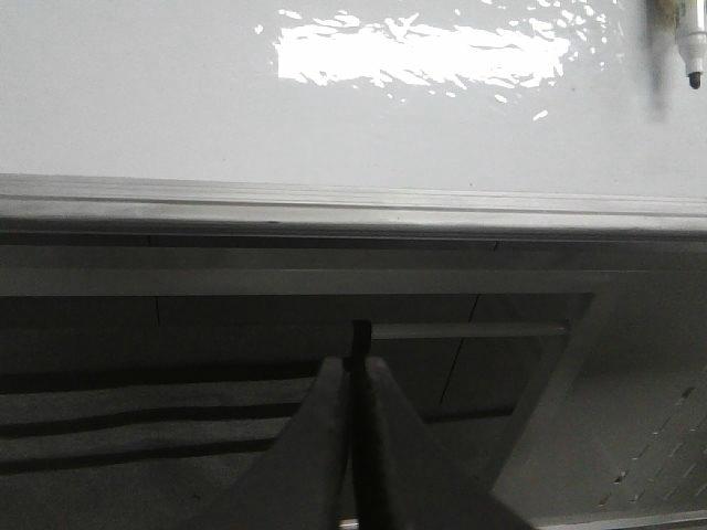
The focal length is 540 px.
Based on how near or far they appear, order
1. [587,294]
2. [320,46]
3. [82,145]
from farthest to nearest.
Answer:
[587,294], [320,46], [82,145]

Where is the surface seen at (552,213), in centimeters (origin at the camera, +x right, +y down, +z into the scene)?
(9.4, -1.4, 25.9)

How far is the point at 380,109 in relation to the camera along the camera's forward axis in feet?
0.833

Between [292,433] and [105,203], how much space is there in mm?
173

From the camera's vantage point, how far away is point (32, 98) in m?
0.227

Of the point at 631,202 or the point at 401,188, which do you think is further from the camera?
the point at 631,202

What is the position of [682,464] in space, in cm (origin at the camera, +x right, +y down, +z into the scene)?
(32.5, 21.9, 54.4)

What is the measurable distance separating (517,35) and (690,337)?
277mm

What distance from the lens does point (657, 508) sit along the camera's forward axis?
60.1 cm

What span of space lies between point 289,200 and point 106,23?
0.109 metres

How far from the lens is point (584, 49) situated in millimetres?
278

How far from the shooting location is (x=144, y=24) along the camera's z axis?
0.239 meters

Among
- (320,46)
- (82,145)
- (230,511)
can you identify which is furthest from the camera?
(320,46)

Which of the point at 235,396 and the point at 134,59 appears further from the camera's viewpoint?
the point at 235,396

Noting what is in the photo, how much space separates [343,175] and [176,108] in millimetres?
77

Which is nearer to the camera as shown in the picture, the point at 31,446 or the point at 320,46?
the point at 320,46

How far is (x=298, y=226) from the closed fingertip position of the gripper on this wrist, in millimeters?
125

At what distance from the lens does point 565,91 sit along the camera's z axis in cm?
27.3

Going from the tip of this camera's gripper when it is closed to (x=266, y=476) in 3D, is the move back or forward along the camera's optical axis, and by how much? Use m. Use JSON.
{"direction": "back", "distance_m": 0.045}

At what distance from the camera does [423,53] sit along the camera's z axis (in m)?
0.262

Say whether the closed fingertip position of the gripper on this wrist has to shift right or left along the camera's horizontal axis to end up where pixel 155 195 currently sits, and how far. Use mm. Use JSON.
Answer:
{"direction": "left", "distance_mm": 81}

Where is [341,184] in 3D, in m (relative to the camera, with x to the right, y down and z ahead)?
(-0.006, -0.026, 0.245)

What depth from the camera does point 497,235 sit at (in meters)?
0.254

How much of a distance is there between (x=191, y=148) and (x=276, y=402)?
210 mm

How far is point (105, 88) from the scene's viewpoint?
23.3 cm

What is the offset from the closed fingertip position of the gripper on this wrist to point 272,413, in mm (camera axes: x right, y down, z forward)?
(-57, 87, 269)

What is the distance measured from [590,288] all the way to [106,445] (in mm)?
333
